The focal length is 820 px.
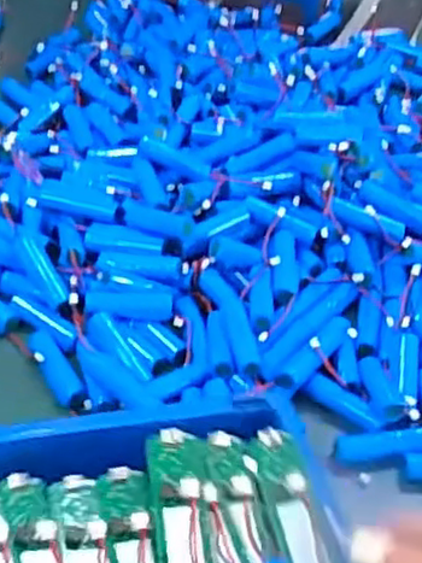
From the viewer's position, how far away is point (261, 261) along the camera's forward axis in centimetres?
66.3

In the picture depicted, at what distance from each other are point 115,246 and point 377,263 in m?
0.218

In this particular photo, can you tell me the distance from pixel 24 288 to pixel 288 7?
557mm

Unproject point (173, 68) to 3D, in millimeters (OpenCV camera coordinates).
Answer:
(-38, -213, 838)

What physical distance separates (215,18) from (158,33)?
6.7 centimetres

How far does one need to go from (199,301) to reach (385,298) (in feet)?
0.494

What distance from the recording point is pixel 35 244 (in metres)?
0.668

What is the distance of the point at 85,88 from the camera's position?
0.840 meters

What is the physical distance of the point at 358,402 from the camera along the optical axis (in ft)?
1.921

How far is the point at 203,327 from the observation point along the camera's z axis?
64.6 cm

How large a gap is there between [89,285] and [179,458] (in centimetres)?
25.5

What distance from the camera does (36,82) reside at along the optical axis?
0.881m

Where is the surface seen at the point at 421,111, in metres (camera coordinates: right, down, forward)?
(0.213, -0.171, 0.845)

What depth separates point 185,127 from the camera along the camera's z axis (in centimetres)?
78.0

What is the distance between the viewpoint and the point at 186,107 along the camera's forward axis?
2.616ft

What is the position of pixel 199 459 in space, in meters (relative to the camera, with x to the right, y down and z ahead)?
(-0.006, 0.096, 0.434)

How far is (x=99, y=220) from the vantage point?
70.3 cm
